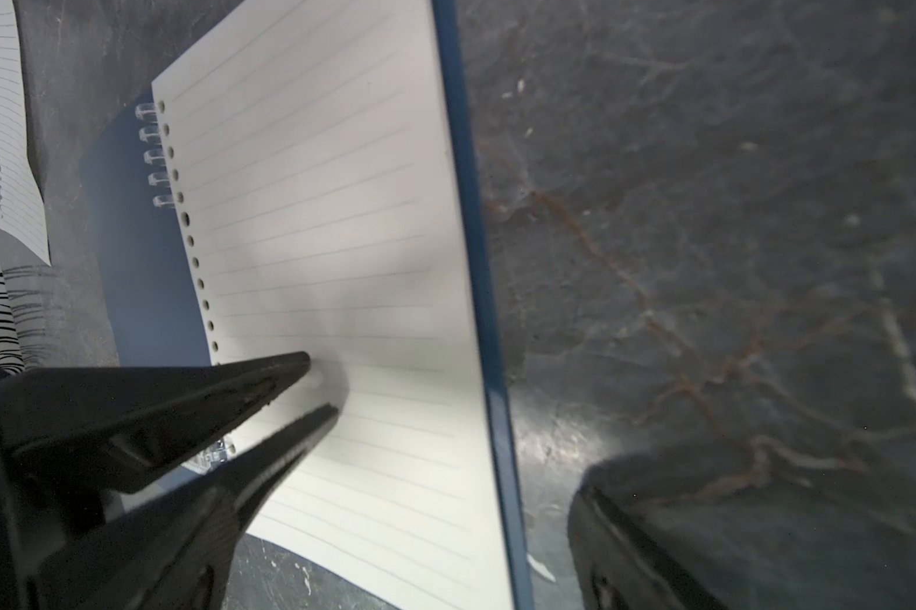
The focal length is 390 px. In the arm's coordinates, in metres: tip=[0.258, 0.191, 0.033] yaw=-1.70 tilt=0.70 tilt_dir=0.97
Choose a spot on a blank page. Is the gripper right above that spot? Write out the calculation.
Blank page: pixel (304, 103)
Where the gripper would land: (457, 456)
Error right in the image ≈ -0.059 m
Error up in the image ≈ 0.099 m
Image right, in the arm's axes = (cos(yaw), sin(yaw)) = (cos(-1.70), sin(-1.70)) = (-0.129, -0.992)
Image up, in the arm's axes = (-sin(yaw), cos(yaw)) = (0.992, -0.129)
Move = error right × image right + error up × image up = -0.059 × (-0.129, -0.992) + 0.099 × (0.992, -0.129) = (0.106, 0.046) m
Target = tip + move = (0.258, 0.191) + (0.106, 0.046) = (0.364, 0.237) m
Distance to move = √(0.106² + 0.046²) = 0.116 m
Lined up (within 0.02 m)? 0.116 ≥ 0.02, so no
